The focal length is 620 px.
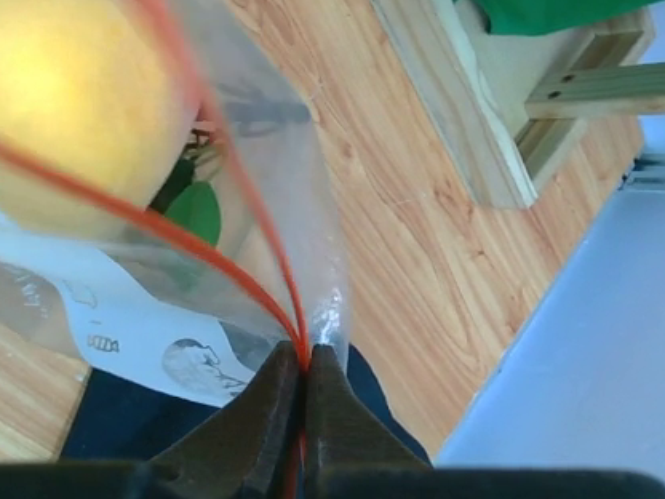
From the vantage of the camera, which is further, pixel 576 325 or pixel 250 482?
pixel 576 325

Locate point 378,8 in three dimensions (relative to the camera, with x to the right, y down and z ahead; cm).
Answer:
(3.1, -16.4, 43.0)

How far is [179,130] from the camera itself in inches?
6.66

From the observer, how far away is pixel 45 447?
1.073 ft

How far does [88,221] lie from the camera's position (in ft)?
0.520

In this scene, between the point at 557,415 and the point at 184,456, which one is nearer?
the point at 184,456

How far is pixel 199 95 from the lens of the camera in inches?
6.91

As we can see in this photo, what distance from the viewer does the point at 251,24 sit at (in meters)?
0.377

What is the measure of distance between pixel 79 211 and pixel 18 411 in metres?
0.211

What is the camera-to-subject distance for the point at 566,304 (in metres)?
0.660

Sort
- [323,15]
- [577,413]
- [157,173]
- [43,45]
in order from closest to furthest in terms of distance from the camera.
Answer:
[43,45] → [157,173] → [323,15] → [577,413]

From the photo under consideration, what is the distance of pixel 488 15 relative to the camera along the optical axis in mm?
478

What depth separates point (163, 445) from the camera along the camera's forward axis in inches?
12.56

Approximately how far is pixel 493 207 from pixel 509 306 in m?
0.111

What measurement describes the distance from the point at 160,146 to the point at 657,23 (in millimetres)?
583

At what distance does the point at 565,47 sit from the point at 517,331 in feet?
0.866

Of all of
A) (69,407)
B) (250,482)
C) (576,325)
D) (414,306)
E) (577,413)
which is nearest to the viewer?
(250,482)

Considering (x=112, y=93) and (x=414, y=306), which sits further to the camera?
(x=414, y=306)

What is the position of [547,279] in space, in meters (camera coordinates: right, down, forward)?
(0.211, 0.029, 0.608)

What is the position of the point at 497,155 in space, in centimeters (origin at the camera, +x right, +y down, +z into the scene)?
(12.2, -6.9, 46.2)

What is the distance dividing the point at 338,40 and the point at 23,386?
28.3 cm

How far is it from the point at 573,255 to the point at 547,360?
0.131 m

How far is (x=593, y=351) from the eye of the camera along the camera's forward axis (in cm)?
60.0
